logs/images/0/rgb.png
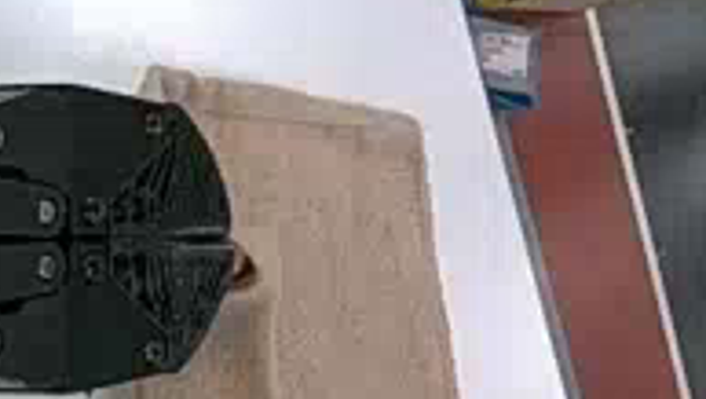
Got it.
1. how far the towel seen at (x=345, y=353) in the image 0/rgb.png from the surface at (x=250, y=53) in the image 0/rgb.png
0.153 m
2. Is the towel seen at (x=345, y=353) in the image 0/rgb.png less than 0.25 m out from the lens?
nope
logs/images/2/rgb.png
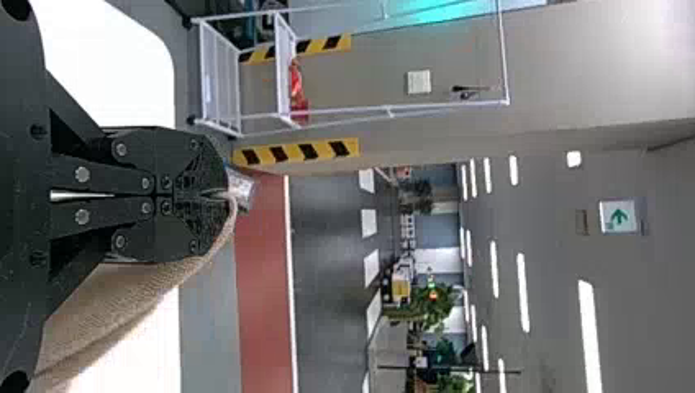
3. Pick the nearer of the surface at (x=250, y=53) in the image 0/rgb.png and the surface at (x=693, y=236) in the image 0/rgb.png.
the surface at (x=250, y=53) in the image 0/rgb.png
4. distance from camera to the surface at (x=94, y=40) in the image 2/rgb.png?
0.397 m
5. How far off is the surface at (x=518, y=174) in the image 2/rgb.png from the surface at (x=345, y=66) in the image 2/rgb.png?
4.670 m
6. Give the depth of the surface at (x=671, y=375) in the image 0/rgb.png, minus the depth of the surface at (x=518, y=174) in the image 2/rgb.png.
-2.858 m
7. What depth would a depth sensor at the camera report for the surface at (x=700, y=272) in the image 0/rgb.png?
3.459 m
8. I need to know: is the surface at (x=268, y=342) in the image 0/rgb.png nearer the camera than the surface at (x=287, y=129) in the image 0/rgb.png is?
yep
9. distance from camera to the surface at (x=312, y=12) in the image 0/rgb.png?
0.442 m
